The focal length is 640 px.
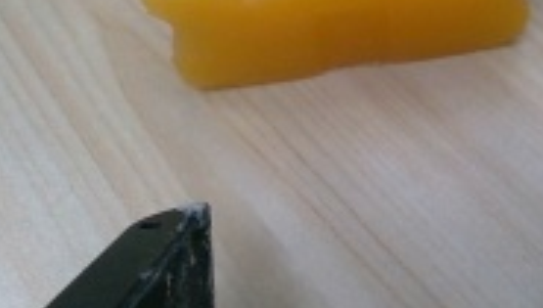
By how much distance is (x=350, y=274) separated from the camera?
0.117 meters

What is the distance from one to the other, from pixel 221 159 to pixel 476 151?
0.169 ft

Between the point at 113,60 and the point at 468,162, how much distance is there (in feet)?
0.262

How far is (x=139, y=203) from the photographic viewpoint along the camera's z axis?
13.1 centimetres

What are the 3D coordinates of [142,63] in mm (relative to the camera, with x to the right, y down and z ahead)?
(-27, -20, 146)

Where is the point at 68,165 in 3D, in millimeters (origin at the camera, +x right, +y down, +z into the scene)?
(-40, 3, 137)

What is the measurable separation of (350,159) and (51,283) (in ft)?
0.202

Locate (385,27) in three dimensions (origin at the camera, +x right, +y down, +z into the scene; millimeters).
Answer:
(23, -25, 125)

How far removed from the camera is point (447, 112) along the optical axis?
13.0 centimetres

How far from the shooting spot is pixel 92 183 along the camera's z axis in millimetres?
134

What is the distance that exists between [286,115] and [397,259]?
0.038 meters

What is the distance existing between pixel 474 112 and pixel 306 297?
0.168ft

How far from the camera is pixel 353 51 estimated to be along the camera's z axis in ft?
0.432

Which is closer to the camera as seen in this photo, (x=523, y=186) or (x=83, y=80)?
(x=523, y=186)

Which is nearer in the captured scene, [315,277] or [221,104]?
[315,277]

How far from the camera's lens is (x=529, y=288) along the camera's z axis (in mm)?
111

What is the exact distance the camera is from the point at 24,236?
131 millimetres

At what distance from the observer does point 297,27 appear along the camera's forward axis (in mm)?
122

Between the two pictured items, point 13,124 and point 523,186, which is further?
point 13,124

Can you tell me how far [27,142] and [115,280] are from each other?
0.248 ft

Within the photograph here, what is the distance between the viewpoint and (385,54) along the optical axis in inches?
5.24
